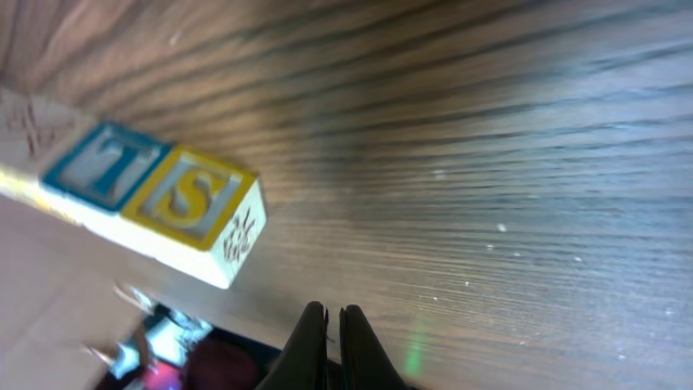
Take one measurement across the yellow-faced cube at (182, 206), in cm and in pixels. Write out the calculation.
Real size: about 4.1 cm
Opposite edges: (140, 187), (255, 239)
Apparent size = sqrt((255 - 140)^2 + (239 - 187)^2) = 126 px
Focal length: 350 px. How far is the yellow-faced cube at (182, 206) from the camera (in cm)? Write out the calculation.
Distance = focal length * real size / apparent size = 350 * 4.1 / 126 = 11.4 cm
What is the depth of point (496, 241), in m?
0.091
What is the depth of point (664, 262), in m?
0.075
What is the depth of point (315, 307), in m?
0.090
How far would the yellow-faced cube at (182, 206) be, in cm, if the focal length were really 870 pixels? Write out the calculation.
Distance = focal length * real size / apparent size = 870 * 4.1 / 126 = 28.3 cm
